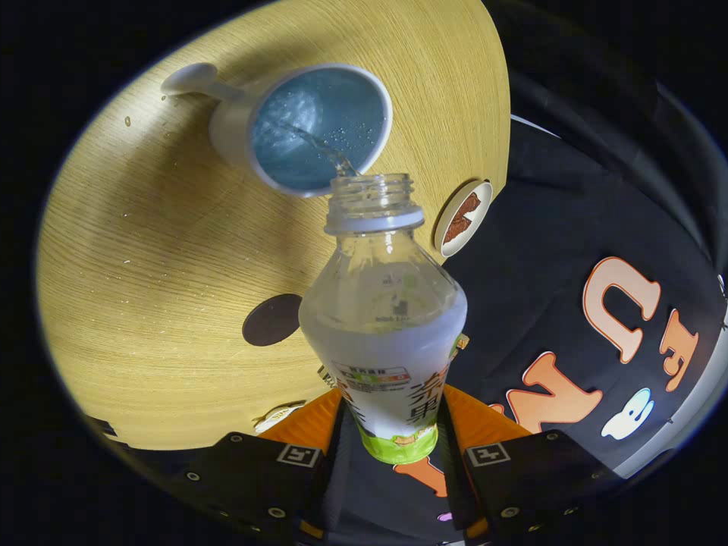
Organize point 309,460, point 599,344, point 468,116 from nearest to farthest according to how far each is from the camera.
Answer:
point 309,460
point 468,116
point 599,344

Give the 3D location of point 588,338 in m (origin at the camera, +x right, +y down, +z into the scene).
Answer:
(0.572, 0.192, 0.424)

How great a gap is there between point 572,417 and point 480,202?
698 mm

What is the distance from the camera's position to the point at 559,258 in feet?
1.74

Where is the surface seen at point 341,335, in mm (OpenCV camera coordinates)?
(-7, 22, 73)

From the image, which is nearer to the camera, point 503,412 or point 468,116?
point 468,116

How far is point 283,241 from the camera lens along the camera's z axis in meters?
0.29

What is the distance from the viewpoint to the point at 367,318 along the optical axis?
0.238ft

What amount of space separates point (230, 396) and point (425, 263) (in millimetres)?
532

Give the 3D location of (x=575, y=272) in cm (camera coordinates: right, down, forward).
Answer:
(57.1, -0.9, 49.6)

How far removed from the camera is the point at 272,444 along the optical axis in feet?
0.23

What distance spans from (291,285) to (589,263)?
0.74 meters

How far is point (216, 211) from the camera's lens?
20.4cm

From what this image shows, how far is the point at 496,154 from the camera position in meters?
0.45

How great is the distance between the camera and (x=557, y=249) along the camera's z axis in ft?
1.77

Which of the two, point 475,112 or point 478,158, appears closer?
point 475,112

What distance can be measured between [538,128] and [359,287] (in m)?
1.05

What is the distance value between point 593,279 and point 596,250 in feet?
0.35

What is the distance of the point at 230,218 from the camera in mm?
220

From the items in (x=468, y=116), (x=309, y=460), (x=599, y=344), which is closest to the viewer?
(x=309, y=460)

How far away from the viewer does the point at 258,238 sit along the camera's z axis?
0.851ft

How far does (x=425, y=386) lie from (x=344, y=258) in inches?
2.44

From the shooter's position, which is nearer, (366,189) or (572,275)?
(366,189)
